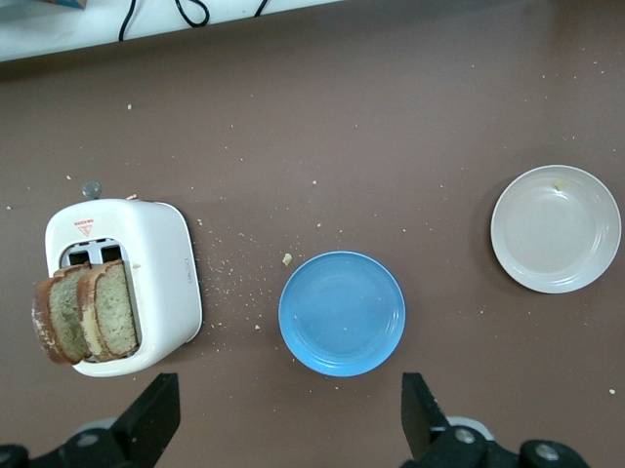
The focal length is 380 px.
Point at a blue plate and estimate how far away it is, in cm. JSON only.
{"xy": [342, 312], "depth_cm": 60.6}
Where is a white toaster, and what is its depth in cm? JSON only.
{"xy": [99, 231], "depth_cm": 46.1}
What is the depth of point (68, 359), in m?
0.408
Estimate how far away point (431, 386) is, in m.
0.610
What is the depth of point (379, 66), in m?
0.603
